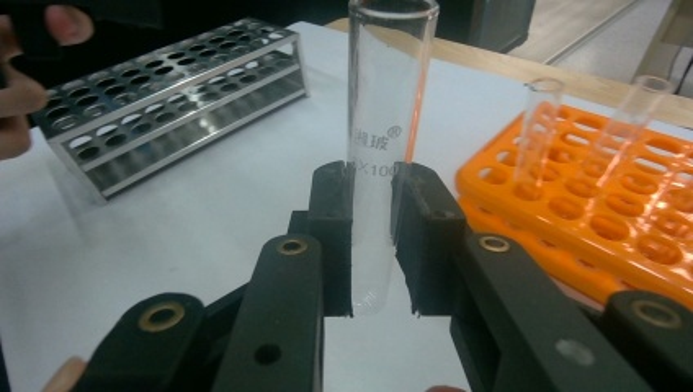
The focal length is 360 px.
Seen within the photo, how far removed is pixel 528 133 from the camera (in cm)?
18.8

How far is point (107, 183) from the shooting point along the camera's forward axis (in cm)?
31.3

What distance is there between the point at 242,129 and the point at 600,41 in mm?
2366

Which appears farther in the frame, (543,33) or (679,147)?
(543,33)

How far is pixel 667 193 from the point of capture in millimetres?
202

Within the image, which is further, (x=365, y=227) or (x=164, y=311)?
(x=365, y=227)

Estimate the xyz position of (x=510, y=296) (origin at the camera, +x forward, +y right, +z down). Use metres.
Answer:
(0.059, 0.027, 0.017)

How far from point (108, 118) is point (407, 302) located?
273mm

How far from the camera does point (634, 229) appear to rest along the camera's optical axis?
0.610 ft

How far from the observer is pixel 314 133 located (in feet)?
1.202

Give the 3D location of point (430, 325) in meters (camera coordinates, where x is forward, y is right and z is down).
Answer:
(0.210, 0.050, 0.077)

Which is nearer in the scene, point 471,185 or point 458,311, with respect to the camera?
point 458,311

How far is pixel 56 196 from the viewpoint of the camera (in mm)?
329

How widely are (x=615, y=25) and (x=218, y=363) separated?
2.856 meters

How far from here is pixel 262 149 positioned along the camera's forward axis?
0.354 m

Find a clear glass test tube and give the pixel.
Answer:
[384,164]

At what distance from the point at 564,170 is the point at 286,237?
21.2 cm

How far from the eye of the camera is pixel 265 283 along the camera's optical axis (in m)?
0.063
